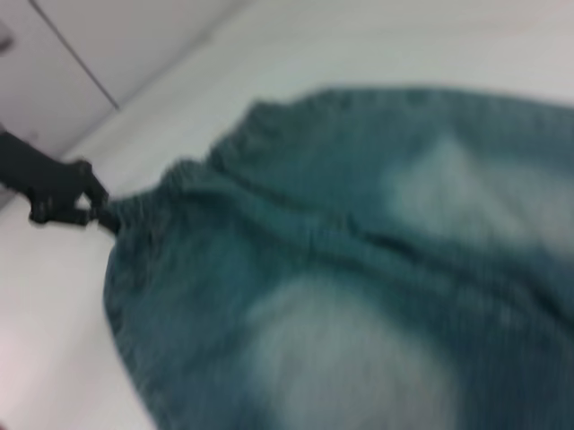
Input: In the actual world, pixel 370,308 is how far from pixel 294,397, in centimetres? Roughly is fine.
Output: My estimate is 7 cm.
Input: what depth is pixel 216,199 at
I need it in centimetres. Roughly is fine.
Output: Depth: 55 cm.
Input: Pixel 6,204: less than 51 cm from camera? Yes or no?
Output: No
